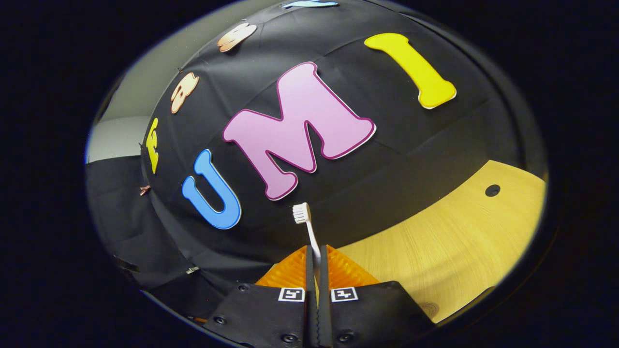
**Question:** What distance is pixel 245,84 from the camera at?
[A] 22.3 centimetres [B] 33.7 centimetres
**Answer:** B

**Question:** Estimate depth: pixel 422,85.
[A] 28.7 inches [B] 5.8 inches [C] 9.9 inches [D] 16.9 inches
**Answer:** C

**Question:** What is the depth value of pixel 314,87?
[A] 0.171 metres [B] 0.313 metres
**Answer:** B

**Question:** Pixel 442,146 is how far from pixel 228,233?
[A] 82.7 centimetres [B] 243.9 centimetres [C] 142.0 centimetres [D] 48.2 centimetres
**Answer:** A

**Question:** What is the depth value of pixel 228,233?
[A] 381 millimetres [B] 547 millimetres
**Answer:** B

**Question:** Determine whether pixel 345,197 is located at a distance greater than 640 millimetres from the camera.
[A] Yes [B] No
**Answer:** B

